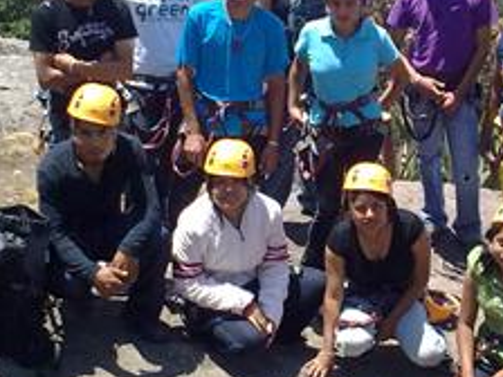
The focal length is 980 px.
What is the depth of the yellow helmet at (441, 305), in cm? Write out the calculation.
Edges: (441, 290), (441, 326)
Physical size ≈ 21.5 cm
Apparent size = 326 − 290 = 36 px
Depth = focal length × physical size / apparent size = 980 × 21.5 / 36 = 585.3 cm
